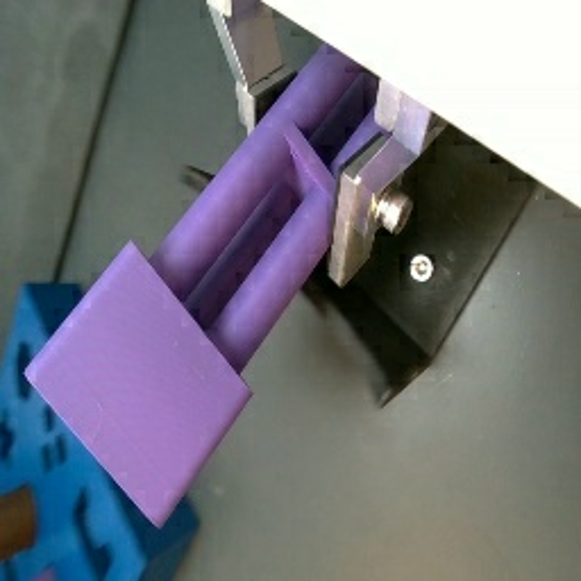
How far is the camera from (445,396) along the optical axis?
0.581 feet

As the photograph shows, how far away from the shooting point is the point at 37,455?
1.012ft

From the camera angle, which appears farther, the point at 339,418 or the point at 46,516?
the point at 46,516

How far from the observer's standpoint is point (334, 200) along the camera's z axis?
0.412ft

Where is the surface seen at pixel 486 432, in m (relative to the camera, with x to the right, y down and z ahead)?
(0.096, 0.050, 0.167)

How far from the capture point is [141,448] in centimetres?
11.0

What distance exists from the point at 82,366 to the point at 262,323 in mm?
57

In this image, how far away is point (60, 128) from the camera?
1.091 feet

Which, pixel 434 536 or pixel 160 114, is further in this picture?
pixel 160 114

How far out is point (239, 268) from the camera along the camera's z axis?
0.143 meters

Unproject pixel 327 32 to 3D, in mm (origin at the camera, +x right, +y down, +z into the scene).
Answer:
(11, -48, 86)

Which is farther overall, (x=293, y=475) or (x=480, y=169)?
(x=293, y=475)

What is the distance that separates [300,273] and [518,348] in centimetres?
10.8

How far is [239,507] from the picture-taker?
9.80 inches

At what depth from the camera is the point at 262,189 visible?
13.1 cm

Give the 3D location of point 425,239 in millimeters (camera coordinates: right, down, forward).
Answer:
(70, -20, 175)

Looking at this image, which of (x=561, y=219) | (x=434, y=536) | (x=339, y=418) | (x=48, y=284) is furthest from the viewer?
(x=48, y=284)

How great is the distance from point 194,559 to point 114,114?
0.300 metres

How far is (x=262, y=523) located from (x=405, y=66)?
22.7cm

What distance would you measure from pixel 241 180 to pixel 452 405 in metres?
0.131

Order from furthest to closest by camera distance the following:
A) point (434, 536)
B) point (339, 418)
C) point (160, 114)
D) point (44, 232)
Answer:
point (44, 232) → point (160, 114) → point (339, 418) → point (434, 536)

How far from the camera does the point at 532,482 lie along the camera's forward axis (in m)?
0.157

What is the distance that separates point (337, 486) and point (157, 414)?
134mm
